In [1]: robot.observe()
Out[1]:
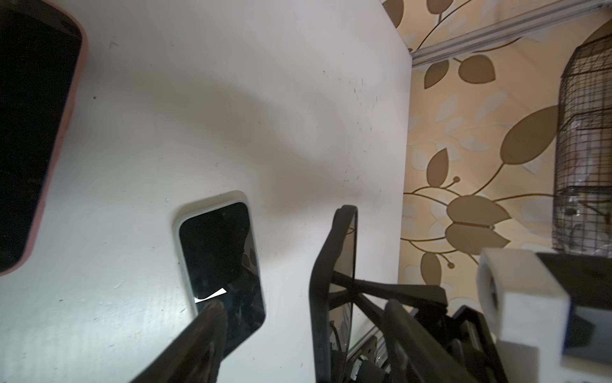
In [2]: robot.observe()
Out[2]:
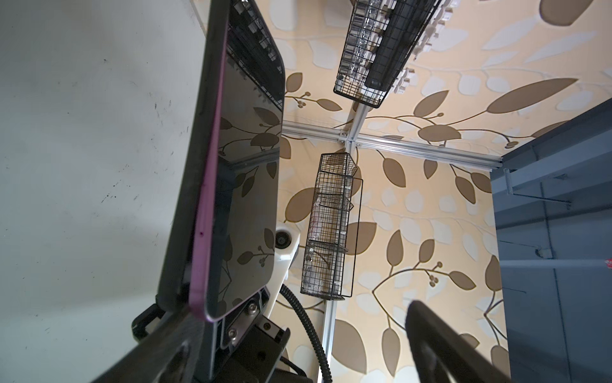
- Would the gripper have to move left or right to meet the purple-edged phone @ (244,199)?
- Left
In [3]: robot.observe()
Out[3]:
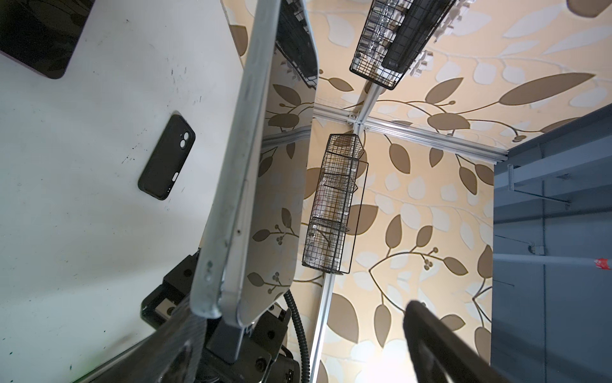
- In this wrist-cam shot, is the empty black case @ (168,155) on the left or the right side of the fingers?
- Left
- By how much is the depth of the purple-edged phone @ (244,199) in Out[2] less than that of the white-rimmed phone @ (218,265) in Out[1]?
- 3.9 inches
